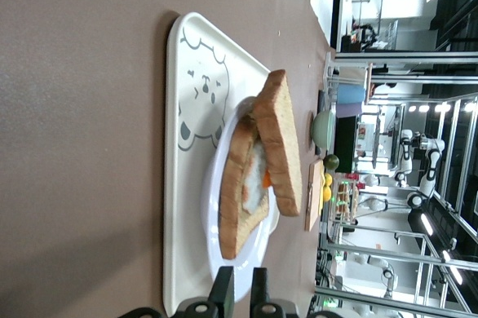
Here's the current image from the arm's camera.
Query: The plate @ (x=250, y=257) vs the bread @ (x=272, y=112), closer to tool tip?
1) the plate 2) the bread
Result: 2)
